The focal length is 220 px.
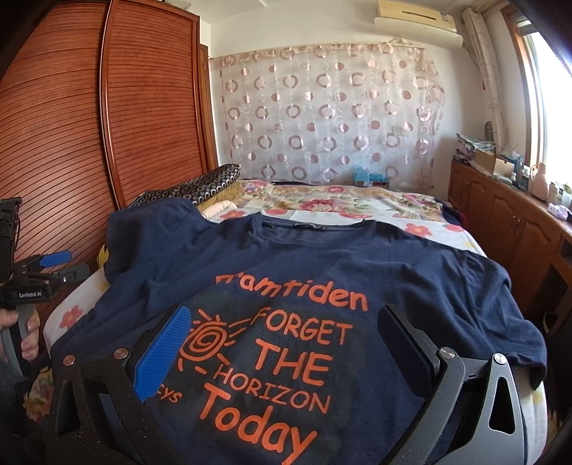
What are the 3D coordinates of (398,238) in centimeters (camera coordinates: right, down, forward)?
(17.8, -0.8, 31.6)

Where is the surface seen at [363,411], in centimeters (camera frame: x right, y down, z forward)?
(5.6, 12.1, 11.8)

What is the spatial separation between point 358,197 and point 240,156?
146.9 cm

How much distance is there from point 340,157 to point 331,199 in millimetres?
930

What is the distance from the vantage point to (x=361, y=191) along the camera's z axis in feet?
4.328

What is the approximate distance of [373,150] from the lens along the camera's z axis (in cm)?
180.3

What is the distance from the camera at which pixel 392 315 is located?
0.092 meters

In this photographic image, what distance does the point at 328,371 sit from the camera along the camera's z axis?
15.4 centimetres

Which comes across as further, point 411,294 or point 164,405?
point 411,294

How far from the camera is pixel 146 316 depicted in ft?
0.682

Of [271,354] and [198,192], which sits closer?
[271,354]

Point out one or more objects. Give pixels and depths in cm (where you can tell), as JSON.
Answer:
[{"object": "flowered bedsheet", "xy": [340, 204], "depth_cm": 117.2}, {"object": "wooden slatted wardrobe", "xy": [107, 125]}, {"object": "navy T-shirt", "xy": [322, 265], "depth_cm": 27.4}]

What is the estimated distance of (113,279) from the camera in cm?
25.8

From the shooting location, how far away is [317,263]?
278 mm

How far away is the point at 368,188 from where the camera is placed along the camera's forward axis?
4.386 ft

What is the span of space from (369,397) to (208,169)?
149.0 cm

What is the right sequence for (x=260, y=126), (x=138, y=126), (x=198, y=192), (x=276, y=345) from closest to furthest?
1. (x=276, y=345)
2. (x=198, y=192)
3. (x=138, y=126)
4. (x=260, y=126)

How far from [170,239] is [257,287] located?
18.9cm
